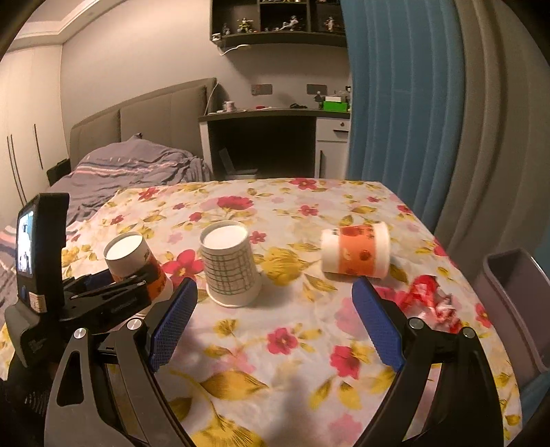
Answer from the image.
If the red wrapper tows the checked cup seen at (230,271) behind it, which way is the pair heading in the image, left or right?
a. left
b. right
b.
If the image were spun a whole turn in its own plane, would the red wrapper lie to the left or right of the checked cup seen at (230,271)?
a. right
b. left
a.
